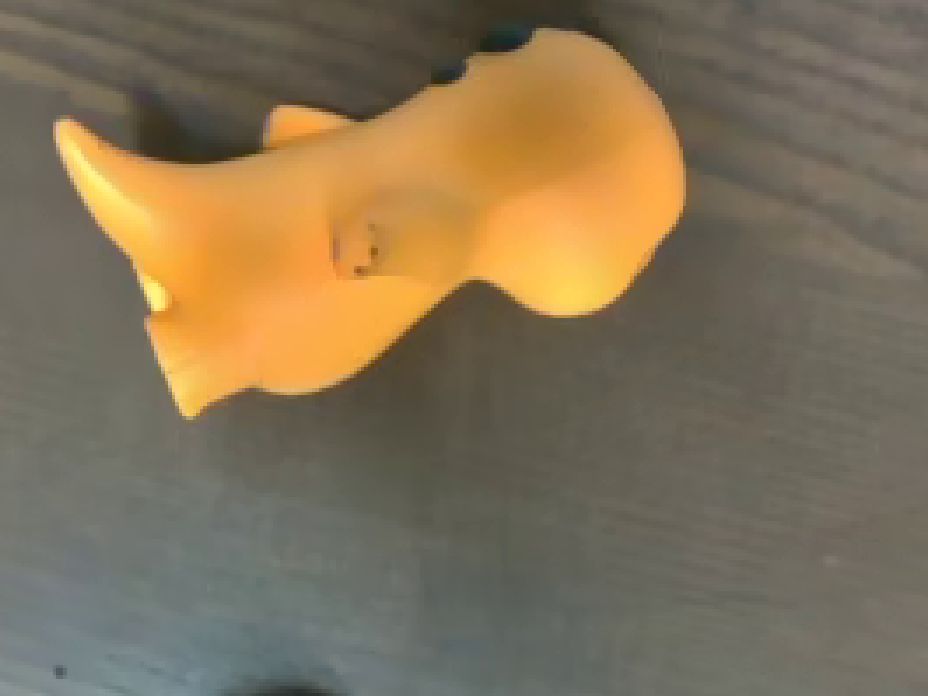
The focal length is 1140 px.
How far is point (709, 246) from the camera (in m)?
0.319
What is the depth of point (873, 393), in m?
0.318
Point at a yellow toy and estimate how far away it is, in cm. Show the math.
Position in the image: (509, 187)
Endpoints: (135, 266), (680, 156)
Apparent span = sqrt((680 - 135)**2 + (266 - 156)**2) = 556 px
Actual span ~ 13.1 cm
Depth = focal length * actual span / apparent span = 1140 * 13.1 / 556 = 26.9 cm
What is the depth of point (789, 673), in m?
0.313
